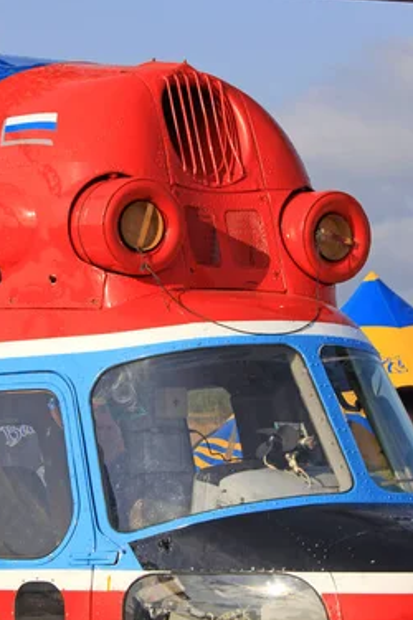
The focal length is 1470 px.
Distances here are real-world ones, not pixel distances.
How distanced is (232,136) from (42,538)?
6.89ft

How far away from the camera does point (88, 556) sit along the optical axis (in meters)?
5.63

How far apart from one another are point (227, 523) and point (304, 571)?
1.18 feet

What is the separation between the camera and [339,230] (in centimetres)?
677

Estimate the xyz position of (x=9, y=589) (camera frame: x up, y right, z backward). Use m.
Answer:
(-1.10, -0.78, -5.79)

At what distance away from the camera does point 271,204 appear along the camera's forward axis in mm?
6741

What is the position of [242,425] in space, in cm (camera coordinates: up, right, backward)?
(-48, 15, -614)

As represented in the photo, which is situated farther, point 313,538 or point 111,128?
point 111,128

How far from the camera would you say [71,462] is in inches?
230

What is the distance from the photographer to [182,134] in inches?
261

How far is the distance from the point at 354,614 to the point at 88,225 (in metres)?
1.98

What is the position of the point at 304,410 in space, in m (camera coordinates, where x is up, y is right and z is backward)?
(-0.41, 0.40, -5.99)

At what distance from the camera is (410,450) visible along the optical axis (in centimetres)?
633

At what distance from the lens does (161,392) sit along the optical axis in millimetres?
5927

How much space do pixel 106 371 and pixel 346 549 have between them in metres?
1.25

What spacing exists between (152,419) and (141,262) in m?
0.72

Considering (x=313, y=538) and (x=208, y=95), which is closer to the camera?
(x=313, y=538)

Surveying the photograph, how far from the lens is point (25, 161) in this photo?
6512 millimetres

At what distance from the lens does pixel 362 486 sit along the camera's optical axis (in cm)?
577

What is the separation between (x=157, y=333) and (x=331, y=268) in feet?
3.50
